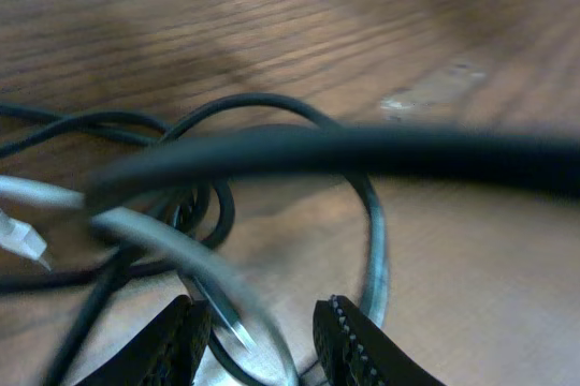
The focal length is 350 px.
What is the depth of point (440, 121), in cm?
19.9
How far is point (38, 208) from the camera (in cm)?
12.7
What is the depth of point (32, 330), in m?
0.124
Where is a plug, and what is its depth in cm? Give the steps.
Position in the image: (13, 234)
Edges: (13, 251), (27, 224)
Size in pixels = √((27 − 13)² + (251 − 224)²) = 30 px
True size ≈ 1.1 cm
Depth = focal length × true size ÷ size in pixels = 350 × 1.1 ÷ 30 = 12.8 cm
